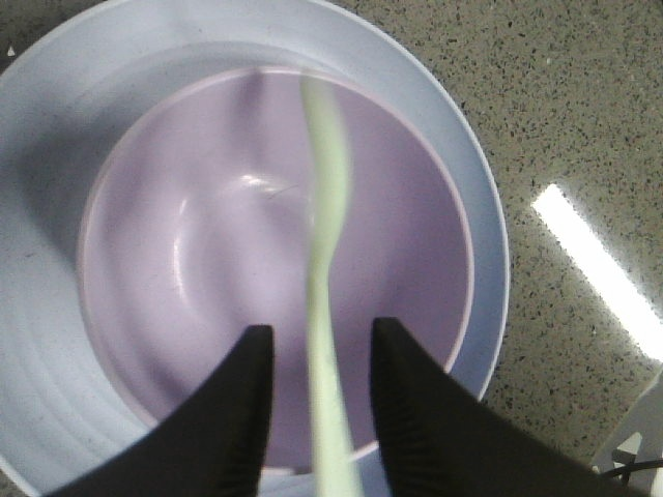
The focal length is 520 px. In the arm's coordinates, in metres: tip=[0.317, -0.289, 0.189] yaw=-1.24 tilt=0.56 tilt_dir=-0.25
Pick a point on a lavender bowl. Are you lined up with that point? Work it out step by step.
Lavender bowl: pixel (194, 242)
Spot straight below the gripper: (237, 318)
Error right in the picture ~ -0.018 m
Error up in the picture ~ 0.030 m
Picture right, in the arm's axes = (cos(yaw), sin(yaw)) = (cos(-1.24), sin(-1.24)) = (0.325, -0.946)
Picture up, in the arm's axes = (-sin(yaw), cos(yaw)) = (0.946, 0.325)
Move = error right * picture right + error up * picture up = -0.018 * (0.325, -0.946) + 0.030 * (0.946, 0.325) = (0.023, 0.027) m
Target = tip + move = (0.317, -0.289) + (0.023, 0.027) = (0.340, -0.262) m
Length of the move = sqrt(0.023**2 + 0.027**2) = 0.035 m
Lined up (within 0.02 m)? 0.035 >= 0.02, so no
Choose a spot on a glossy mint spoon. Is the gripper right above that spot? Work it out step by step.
Glossy mint spoon: pixel (335, 468)
Spot straight below the gripper: (237, 318)
Error right in the picture ~ 0.018 m
Error up in the picture ~ -0.040 m
Picture right, in the arm's axes = (cos(yaw), sin(yaw)) = (cos(-1.24), sin(-1.24)) = (0.325, -0.946)
Picture up, in the arm's axes = (-sin(yaw), cos(yaw)) = (0.946, 0.325)
Move = error right * picture right + error up * picture up = 0.018 * (0.325, -0.946) + (-0.040) * (0.946, 0.325) = (-0.032, -0.030) m
Target = tip + move = (0.317, -0.289) + (-0.032, -0.030) = (0.285, -0.319) m
Length of the move = sqrt((-0.032)**2 + (-0.030)**2) = 0.044 m
Lined up (within 0.02 m)? 0.044 >= 0.02, so no
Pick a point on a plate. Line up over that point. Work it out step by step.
Plate: pixel (75, 92)
Spot straight below the gripper: (237, 318)
Error right in the picture ~ -0.064 m
Error up in the picture ~ 0.084 m
Picture right, in the arm's axes = (cos(yaw), sin(yaw)) = (cos(-1.24), sin(-1.24)) = (0.325, -0.946)
Picture up, in the arm's axes = (-sin(yaw), cos(yaw)) = (0.946, 0.325)
Move = error right * picture right + error up * picture up = -0.064 * (0.325, -0.946) + 0.084 * (0.946, 0.325) = (0.059, 0.088) m
Target = tip + move = (0.317, -0.289) + (0.059, 0.088) = (0.376, -0.201) m
Length of the move = sqrt(0.059**2 + 0.088**2) = 0.106 m
Lined up already (within 0.02 m)? 0.106 >= 0.02, so no
